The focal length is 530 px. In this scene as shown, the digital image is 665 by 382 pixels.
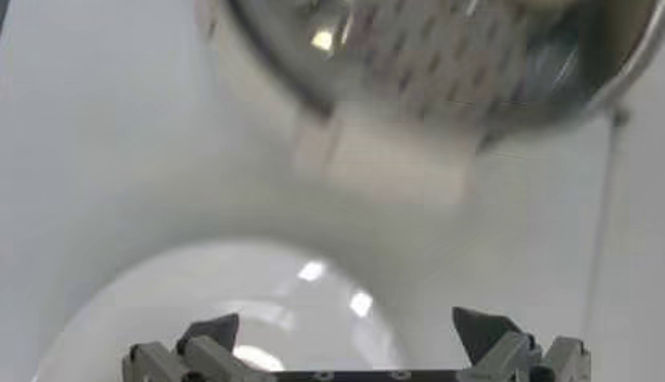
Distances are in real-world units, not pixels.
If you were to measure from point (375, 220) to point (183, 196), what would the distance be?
0.564 feet

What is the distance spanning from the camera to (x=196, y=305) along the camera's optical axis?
1.390 ft

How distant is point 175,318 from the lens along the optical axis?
0.419m

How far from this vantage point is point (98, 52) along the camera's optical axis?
419 millimetres

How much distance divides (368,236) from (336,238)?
0.031 meters

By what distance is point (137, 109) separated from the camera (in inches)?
16.83

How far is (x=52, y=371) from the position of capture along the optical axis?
0.376m

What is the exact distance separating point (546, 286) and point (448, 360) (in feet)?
0.436

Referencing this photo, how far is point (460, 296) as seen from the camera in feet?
1.686

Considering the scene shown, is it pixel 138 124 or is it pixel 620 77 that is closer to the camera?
pixel 620 77

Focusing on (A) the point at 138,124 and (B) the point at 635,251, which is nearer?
(A) the point at 138,124

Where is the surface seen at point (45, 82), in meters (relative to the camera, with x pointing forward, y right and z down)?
(0.406, -0.223, -0.084)

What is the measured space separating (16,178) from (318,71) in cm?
26.2

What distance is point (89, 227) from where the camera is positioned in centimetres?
41.1

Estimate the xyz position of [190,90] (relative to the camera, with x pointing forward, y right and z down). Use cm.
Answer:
(44.1, -11.9, -8.4)

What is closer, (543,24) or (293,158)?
(543,24)

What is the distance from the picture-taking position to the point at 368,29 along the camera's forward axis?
0.337m
